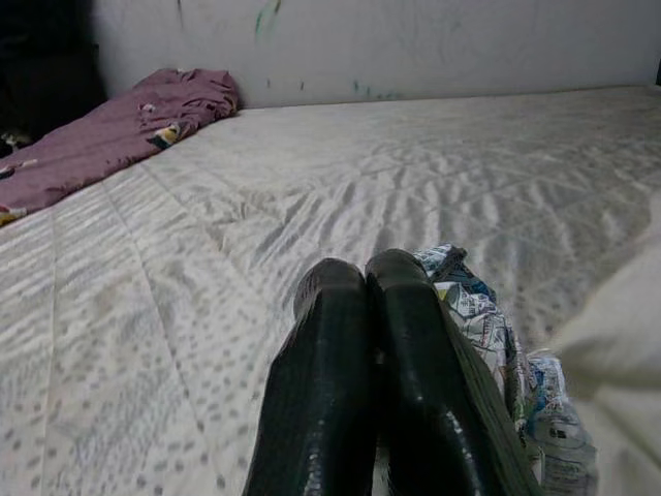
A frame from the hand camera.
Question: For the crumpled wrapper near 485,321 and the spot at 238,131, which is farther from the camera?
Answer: The spot at 238,131.

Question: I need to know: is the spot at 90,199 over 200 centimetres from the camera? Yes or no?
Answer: No.

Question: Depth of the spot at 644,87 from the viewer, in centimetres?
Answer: About 110.5 centimetres.

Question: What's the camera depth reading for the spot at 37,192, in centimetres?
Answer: About 78.3 centimetres.

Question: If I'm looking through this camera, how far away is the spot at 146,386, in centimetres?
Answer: About 33.7 centimetres.

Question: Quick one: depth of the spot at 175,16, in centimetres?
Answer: About 141.2 centimetres.

